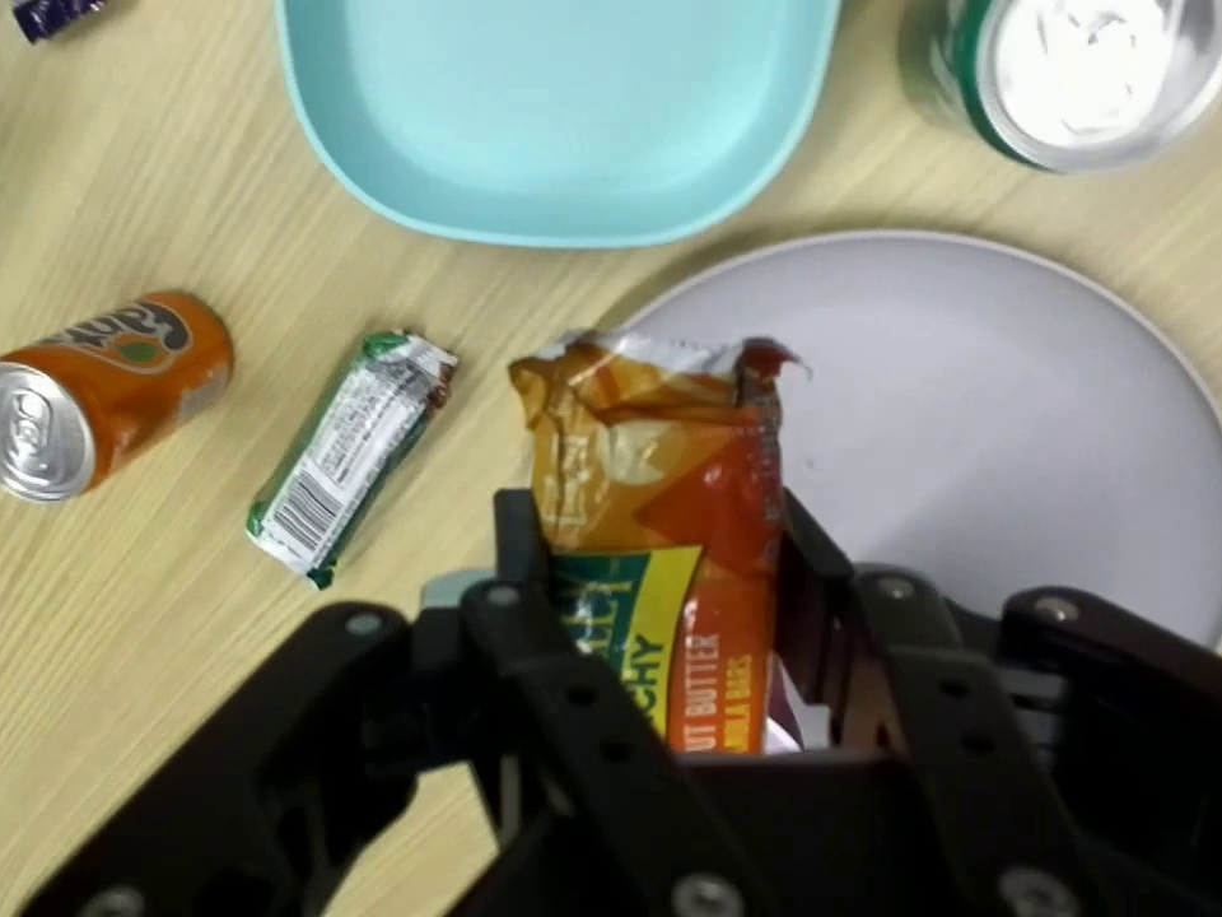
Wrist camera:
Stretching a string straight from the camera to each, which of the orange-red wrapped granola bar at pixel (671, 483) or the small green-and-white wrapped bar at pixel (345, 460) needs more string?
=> The small green-and-white wrapped bar
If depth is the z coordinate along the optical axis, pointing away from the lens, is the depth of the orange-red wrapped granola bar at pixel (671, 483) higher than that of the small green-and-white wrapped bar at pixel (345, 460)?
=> No
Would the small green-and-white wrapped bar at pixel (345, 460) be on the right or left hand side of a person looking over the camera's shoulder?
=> Left
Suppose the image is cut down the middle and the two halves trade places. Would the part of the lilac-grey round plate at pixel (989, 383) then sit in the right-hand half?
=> No
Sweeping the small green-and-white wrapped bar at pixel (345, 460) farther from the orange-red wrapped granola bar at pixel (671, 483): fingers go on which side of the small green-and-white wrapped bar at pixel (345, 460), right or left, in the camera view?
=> Right
